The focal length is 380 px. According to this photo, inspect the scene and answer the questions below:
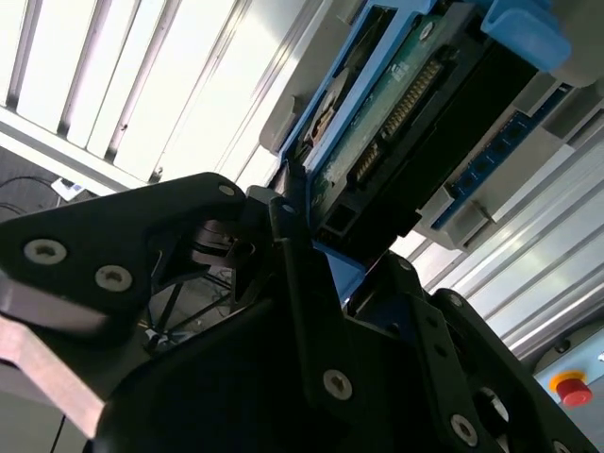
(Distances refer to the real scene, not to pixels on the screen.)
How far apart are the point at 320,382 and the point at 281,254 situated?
0.037 meters

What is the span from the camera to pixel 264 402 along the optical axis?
2.51 inches

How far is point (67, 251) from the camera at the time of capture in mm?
67

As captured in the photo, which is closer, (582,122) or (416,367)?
(416,367)

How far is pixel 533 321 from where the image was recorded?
40.2 cm

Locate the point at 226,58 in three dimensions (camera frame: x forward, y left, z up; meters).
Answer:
(0.271, 0.053, 0.121)

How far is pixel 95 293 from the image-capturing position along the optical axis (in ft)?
0.207

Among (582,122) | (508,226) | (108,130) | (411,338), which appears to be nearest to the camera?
(411,338)

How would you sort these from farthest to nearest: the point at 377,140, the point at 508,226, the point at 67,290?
the point at 508,226
the point at 377,140
the point at 67,290

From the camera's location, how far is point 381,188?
114mm

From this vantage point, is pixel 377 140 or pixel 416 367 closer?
pixel 416 367

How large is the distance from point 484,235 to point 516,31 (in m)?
0.253

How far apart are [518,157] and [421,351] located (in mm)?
270

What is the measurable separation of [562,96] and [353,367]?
0.264 meters

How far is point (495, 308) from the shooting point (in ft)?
1.290

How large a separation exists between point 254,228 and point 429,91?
2.46 inches

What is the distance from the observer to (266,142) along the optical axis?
0.296 metres

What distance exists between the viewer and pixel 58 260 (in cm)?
6.5

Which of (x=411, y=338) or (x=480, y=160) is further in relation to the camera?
(x=480, y=160)

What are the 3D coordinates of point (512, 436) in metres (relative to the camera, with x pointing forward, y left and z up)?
(0.085, -0.049, -0.049)

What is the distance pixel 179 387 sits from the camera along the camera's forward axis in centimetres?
5.9

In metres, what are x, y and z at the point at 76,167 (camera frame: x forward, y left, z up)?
(0.320, 0.192, 0.049)

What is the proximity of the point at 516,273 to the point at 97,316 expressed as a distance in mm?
396
